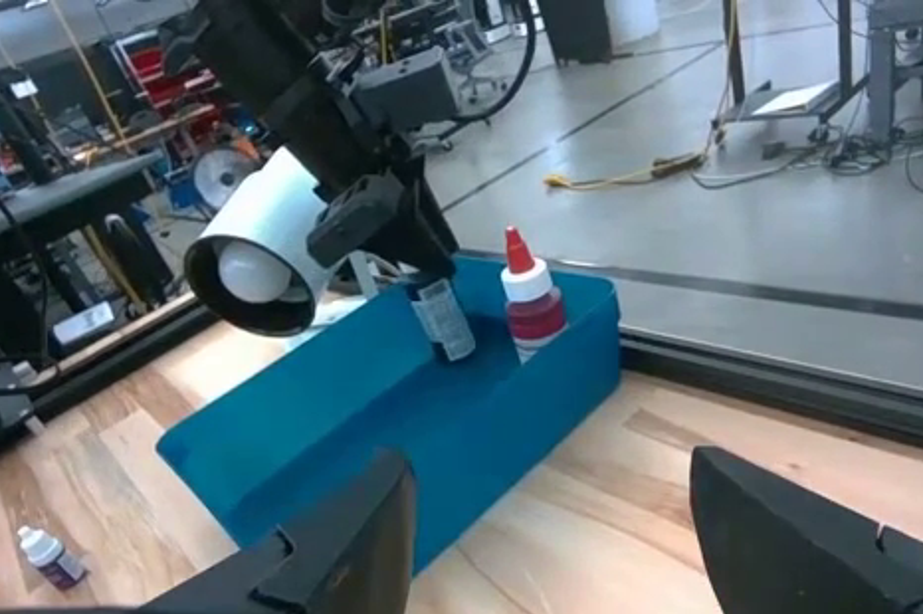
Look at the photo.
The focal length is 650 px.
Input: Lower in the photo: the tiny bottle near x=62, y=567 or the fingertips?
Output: The tiny bottle near x=62, y=567.
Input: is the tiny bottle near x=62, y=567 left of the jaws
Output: Yep.
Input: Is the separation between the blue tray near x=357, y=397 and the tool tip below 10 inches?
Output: Nope.
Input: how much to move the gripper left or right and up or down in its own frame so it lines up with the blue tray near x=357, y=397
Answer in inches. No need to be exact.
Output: Left 4 inches, down 5 inches.
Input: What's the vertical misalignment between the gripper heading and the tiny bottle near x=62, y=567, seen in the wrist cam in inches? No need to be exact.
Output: Down 8 inches.
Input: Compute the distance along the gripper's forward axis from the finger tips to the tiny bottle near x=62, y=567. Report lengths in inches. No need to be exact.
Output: Around 9 inches.
